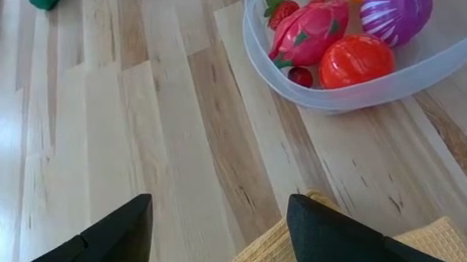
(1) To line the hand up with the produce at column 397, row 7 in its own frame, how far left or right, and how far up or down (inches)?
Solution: 5.6 right, 3.1 up
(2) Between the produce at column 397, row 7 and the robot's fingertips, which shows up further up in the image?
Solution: the produce at column 397, row 7
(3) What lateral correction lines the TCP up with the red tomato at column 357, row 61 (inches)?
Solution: 4.5 right
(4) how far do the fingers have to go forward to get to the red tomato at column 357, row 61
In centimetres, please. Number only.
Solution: 16.9
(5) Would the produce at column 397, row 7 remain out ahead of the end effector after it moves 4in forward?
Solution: yes
